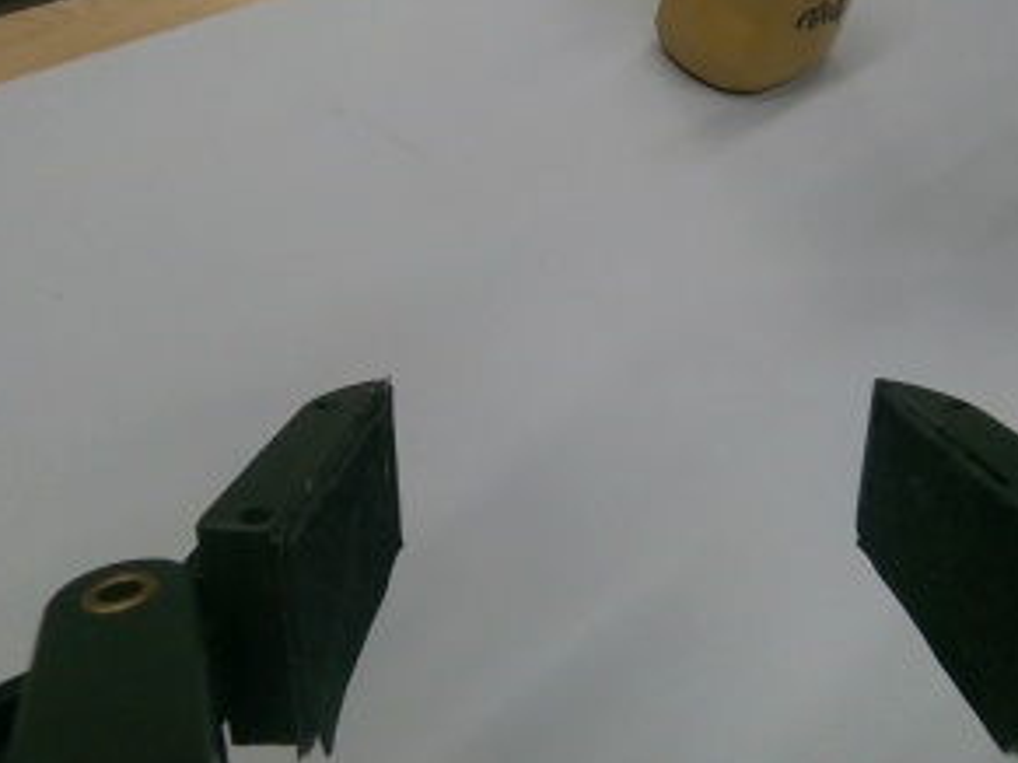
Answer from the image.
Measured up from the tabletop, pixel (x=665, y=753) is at 0 mm.
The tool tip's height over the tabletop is 96 mm.
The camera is 192 mm above the tabletop.
